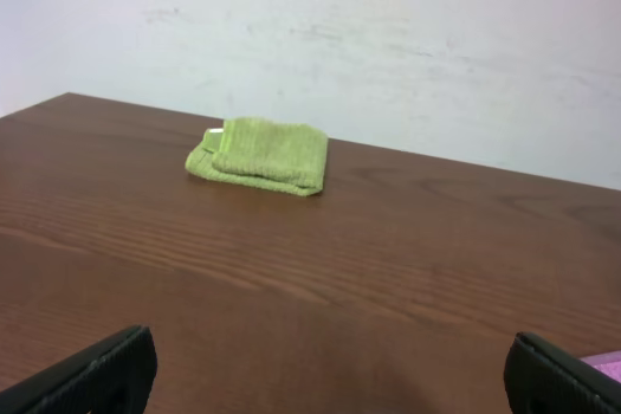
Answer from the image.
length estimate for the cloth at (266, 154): 0.160 m.
